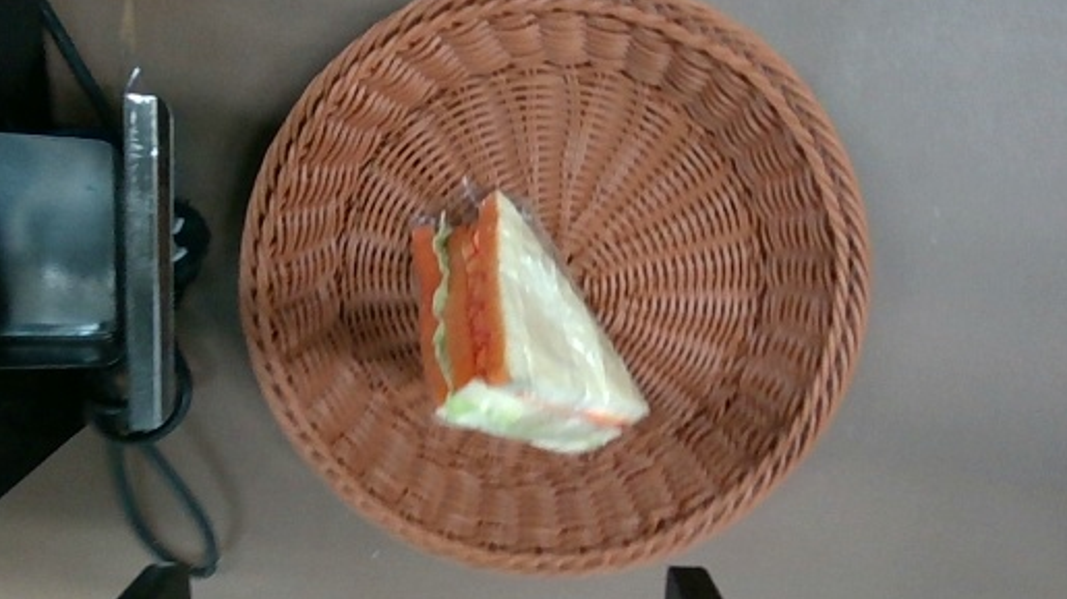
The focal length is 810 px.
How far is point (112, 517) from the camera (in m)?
0.484
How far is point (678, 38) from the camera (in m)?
0.332
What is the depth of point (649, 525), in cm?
41.6
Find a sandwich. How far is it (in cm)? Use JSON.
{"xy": [521, 332], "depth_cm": 31.8}
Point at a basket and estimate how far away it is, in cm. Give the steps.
Location: (738, 185)
Opposite edges: (241, 271), (867, 271)
Size in the image = 867 − 241 = 626 px
Actual size ≈ 28.6 cm
Distance = focal length × actual size ÷ size in the image = 810 × 28.6 ÷ 626 = 37.0 cm
